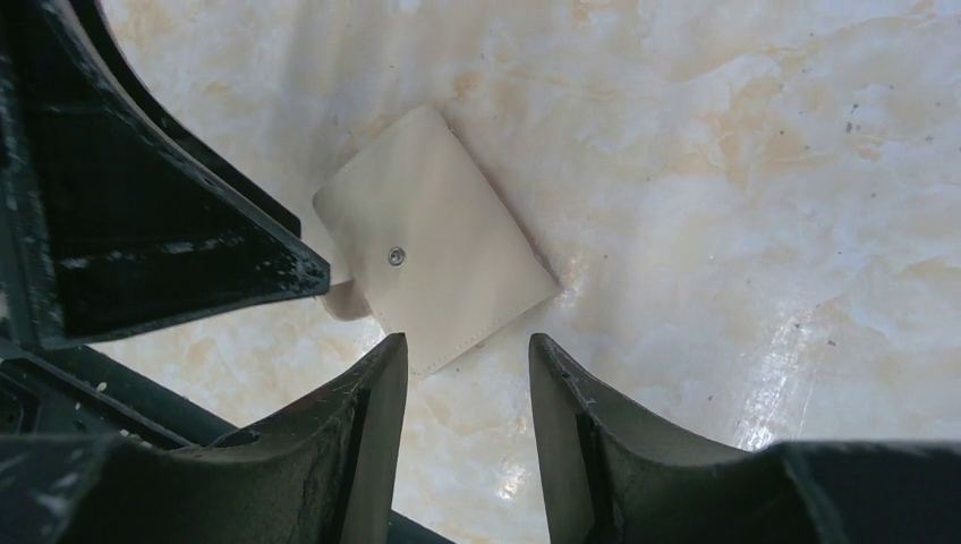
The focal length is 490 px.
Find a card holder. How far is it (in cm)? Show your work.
Location: (436, 283)
Endpoints: (350, 161), (476, 344)
Apparent span = √((476 - 350)² + (344 - 161)²) = 222 px
Actual span ≈ 10.3 cm
Depth = focal length · actual span / apparent span = 490 · 10.3 / 222 = 22.7 cm
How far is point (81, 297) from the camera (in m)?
0.134
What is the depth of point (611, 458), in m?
0.063
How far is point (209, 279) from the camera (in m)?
0.156
